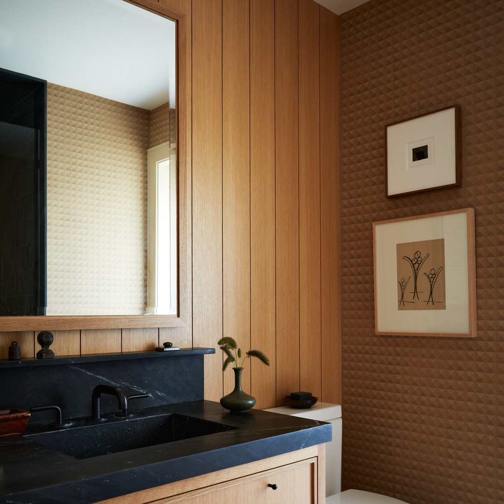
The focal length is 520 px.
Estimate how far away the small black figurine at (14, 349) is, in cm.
147.5
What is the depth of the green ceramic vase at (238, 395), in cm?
166.6
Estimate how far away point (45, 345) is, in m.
1.517
